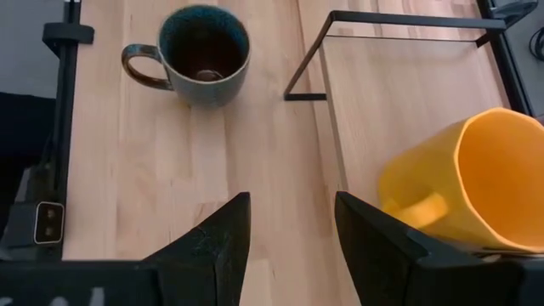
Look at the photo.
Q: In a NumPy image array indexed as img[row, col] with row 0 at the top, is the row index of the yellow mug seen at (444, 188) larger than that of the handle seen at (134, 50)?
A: yes
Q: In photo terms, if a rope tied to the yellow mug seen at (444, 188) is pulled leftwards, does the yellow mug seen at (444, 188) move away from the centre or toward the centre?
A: toward the centre
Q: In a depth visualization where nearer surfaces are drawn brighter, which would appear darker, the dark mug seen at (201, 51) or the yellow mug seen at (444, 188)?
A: the dark mug
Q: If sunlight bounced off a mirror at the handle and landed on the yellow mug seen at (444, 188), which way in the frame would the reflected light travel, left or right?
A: right
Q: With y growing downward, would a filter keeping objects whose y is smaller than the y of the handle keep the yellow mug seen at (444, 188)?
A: no
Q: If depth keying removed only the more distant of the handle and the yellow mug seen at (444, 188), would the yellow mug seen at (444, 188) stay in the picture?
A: yes
